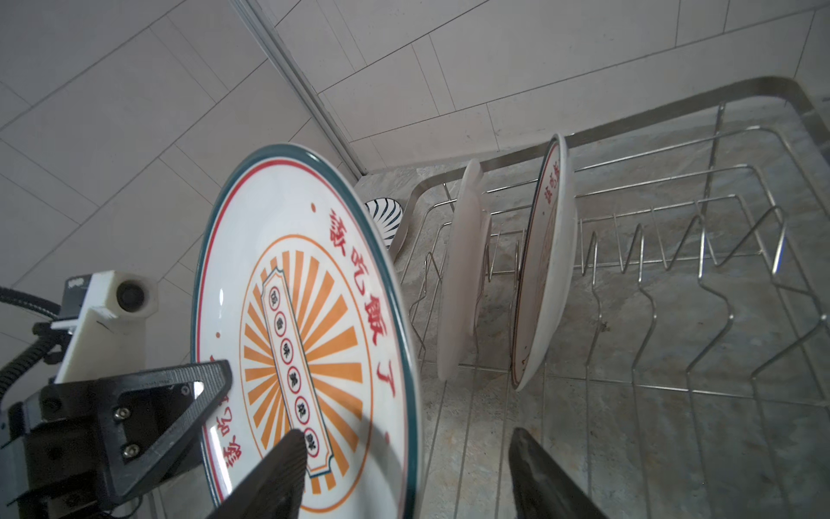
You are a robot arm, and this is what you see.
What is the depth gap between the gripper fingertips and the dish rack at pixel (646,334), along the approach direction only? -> about 140 mm
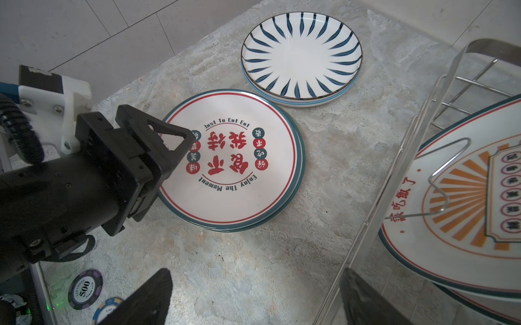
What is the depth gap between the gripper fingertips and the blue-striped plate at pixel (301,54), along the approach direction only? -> about 320 mm
